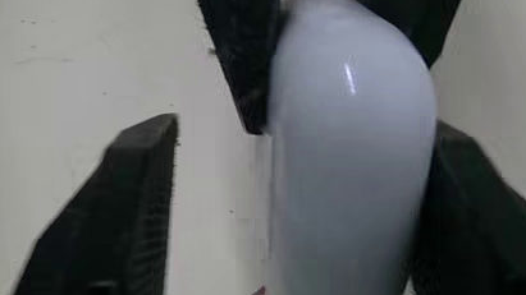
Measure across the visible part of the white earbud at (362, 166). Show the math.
Real size ≈ 2.1 cm
Edge pixels: (272, 161), (427, 170)
Apparent size = √((427 − 272)² + (170 − 161)²) = 155 px
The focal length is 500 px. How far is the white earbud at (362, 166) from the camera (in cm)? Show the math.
Depth = focal length × real size ÷ apparent size = 500 × 2.1 ÷ 155 = 6.8 cm
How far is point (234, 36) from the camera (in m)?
0.069
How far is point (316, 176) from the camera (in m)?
0.067
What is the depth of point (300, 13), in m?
0.074
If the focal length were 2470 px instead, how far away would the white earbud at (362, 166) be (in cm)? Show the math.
Depth = focal length × real size ÷ apparent size = 2470 × 2.1 ÷ 155 = 33.5 cm
